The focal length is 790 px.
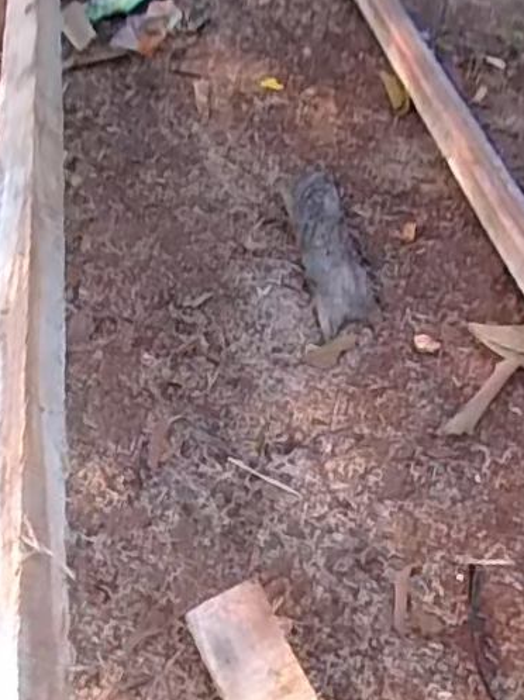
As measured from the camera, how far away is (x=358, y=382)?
2.269 feet

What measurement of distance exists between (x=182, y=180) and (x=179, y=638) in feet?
1.626

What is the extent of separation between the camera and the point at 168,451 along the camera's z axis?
2.148ft

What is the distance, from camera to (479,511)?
0.615 meters

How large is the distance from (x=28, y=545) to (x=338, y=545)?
0.242m

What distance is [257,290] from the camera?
75.9 centimetres

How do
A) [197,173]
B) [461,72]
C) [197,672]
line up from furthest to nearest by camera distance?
[461,72]
[197,173]
[197,672]

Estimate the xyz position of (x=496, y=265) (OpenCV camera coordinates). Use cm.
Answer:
(22.6, -8.1, 77.1)

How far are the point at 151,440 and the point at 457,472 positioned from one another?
25.3 centimetres

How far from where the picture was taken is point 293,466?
64.5cm

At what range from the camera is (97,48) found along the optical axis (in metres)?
1.003

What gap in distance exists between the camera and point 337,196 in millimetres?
821

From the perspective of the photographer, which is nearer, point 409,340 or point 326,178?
point 409,340

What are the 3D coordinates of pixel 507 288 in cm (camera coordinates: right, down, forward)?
(23.2, -5.8, 75.4)

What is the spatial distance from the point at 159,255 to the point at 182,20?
1.321ft

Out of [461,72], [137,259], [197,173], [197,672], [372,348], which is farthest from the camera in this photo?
[461,72]

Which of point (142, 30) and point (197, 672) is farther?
point (142, 30)

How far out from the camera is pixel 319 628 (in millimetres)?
555

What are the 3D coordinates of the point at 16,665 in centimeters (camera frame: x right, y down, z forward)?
(-13.2, 17.0, 41.5)

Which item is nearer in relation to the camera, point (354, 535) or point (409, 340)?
point (354, 535)

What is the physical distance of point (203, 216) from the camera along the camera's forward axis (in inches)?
32.51

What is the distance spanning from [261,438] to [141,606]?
16.9 cm

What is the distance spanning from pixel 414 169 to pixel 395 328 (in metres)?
0.207
